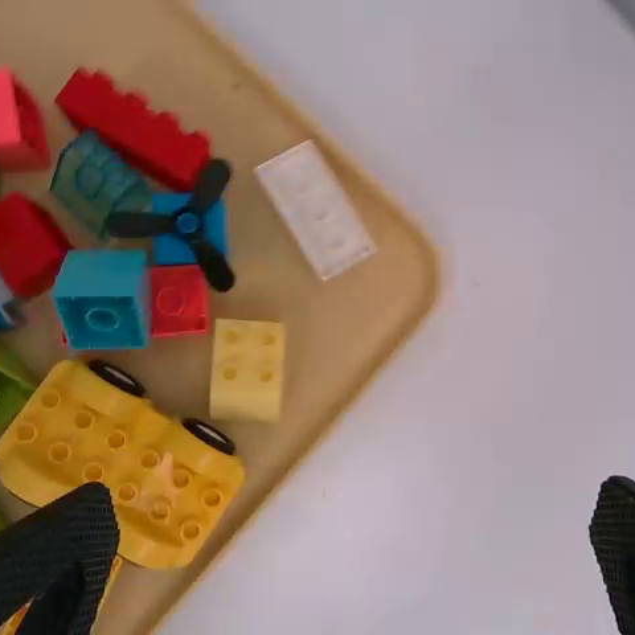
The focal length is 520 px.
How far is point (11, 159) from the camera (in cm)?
22.5
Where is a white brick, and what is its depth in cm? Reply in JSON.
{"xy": [316, 212], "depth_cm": 25.3}
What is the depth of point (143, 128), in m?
0.220
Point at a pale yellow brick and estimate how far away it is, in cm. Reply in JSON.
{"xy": [248, 371], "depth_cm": 23.5}
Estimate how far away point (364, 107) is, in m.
0.275
